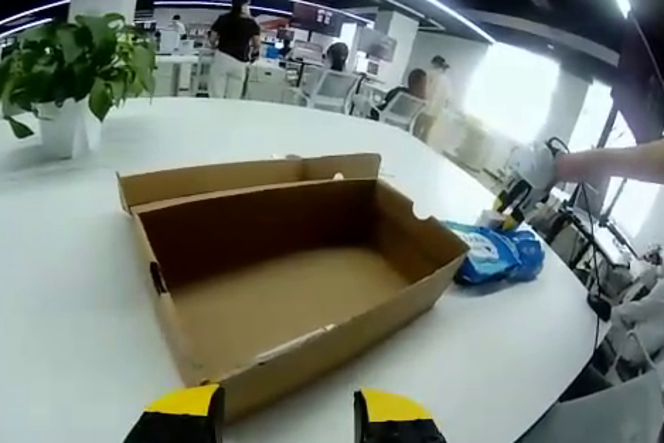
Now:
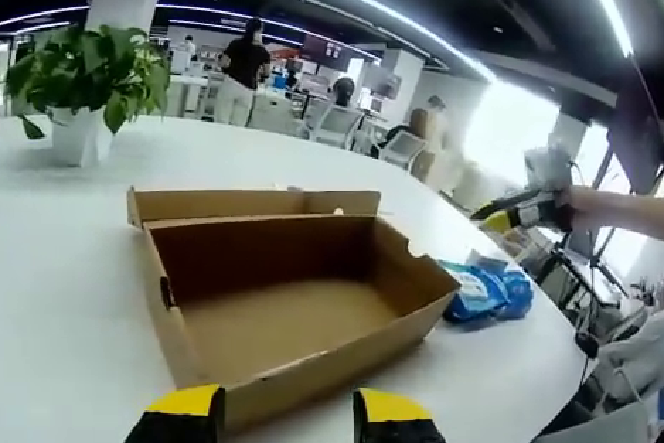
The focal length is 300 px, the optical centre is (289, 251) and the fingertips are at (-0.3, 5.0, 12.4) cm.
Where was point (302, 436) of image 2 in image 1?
[307, 418]
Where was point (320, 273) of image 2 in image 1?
[321, 242]
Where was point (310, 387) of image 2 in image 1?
[314, 366]
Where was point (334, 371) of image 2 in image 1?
[339, 347]
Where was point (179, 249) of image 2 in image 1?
[169, 231]
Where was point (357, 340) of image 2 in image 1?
[362, 314]
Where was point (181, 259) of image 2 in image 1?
[173, 241]
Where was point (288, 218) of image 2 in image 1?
[285, 187]
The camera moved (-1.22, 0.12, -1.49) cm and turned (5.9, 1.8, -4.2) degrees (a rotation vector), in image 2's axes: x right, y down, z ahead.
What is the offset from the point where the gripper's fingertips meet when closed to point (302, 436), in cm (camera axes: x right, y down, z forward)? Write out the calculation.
Same point in image 1: (307, 418)
Lens distortion: too large to triangulate
Estimated depth ≈ 20.7 cm
Right of the camera ≈ 1.1 cm
Down from the camera ≈ 14.8 cm
From the fingertips = (right, down, depth) - fingertips = (1.1, 14.8, 20.7) - (-0.3, 5.0, 12.4) = (1.4, 9.8, 8.3) cm
Would the fingertips close on that exact spot? no
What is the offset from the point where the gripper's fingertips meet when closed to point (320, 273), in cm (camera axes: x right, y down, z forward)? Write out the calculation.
Same point in image 1: (321, 242)
Lens distortion: small
With the camera's turn undone = (321, 242) rotated by (-5.9, -1.8, 4.2) degrees = (311, 275)
Parallax in x = 311 - 320 = -9 px, too small to triangulate
Estimated depth ≈ 38.8 cm
Right of the camera = (x - centre x) × depth / focal length = (320 - 289) × 38.8 / 300 = 4.0 cm
Down from the camera = (y - centre y) × depth / focal length = (273 - 251) × 38.8 / 300 = 2.8 cm
From the fingertips = (right, down, depth) - fingertips = (4.0, 2.8, 38.8) - (-0.3, 5.0, 12.4) = (4.3, -2.2, 26.4) cm
Would the fingertips close on that exact spot? no
